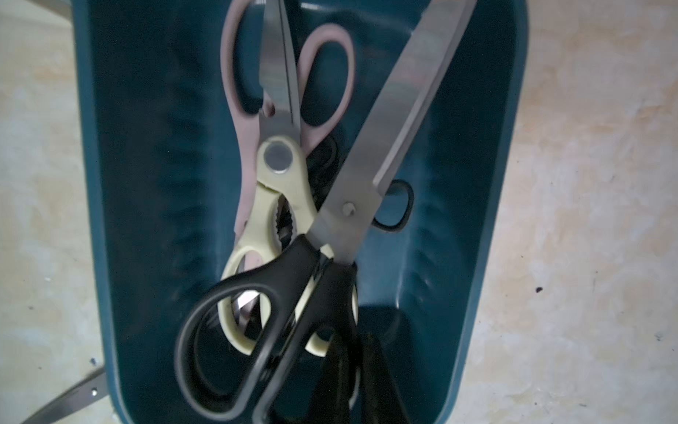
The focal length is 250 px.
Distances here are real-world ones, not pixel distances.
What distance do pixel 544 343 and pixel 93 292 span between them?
346mm

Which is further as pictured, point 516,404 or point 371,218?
point 516,404

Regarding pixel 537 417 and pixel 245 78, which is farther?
pixel 537 417

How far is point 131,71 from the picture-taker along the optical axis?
0.335ft

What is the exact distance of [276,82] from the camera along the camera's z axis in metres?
0.130

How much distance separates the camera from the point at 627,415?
0.221m

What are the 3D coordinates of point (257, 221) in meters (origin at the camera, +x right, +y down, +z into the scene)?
(-0.046, 0.005, 0.142)

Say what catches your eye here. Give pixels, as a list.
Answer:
- large black-handled scissors (345, 210)

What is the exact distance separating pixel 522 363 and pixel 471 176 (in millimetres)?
183

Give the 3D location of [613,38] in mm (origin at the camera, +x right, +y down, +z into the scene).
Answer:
(183, -108, 157)

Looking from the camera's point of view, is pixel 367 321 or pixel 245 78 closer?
pixel 245 78

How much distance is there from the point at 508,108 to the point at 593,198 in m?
0.148

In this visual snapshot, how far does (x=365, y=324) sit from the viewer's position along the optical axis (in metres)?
0.185

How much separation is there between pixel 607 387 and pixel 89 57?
15.78 inches

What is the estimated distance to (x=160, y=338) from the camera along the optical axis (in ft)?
0.425

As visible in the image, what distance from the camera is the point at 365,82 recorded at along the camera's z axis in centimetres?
15.3

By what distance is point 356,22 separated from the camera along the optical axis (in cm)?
14.7

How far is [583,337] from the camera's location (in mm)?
202
